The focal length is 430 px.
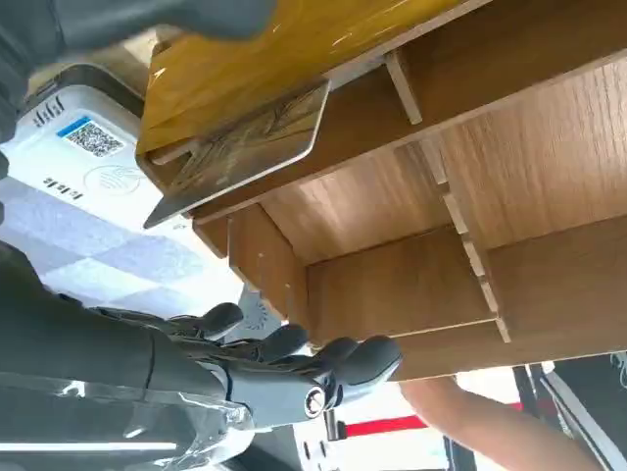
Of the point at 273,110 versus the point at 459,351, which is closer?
the point at 273,110

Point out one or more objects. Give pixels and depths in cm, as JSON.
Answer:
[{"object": "white sensor box", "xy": [85, 146], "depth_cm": 20.4}, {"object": "patterned card", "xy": [238, 148], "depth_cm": 12.4}, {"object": "wooden rack", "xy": [501, 185], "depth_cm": 20.3}]

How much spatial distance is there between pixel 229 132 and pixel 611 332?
0.594 ft

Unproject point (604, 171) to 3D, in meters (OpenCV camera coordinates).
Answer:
(0.128, -0.028, 0.192)

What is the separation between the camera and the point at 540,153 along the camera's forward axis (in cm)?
19.0

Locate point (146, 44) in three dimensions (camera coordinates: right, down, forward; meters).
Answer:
(-0.076, -0.086, 0.187)

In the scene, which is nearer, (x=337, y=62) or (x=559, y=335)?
(x=337, y=62)

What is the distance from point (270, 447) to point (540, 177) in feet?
3.82

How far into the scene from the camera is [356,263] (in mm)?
239

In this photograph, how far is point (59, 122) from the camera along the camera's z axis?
188 millimetres

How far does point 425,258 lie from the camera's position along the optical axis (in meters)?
0.22

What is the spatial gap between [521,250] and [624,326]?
5.4cm

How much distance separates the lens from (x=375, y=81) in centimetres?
15.8

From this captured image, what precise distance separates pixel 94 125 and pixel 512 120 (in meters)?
0.18

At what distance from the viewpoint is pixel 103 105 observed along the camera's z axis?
0.19 m

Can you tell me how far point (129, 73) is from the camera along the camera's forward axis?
0.646 feet

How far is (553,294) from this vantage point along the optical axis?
0.21 metres
